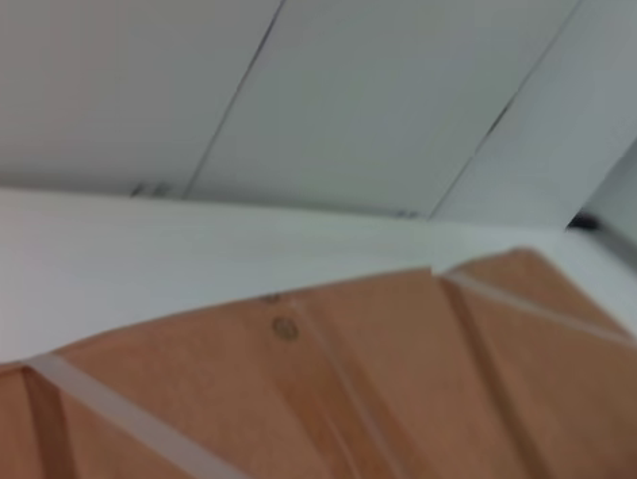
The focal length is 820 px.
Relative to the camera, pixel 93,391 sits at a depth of 37 cm.
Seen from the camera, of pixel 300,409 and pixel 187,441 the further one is pixel 300,409.
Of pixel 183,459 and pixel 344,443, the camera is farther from pixel 344,443.
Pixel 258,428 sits 40 cm from the camera.
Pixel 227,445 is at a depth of 38 cm.
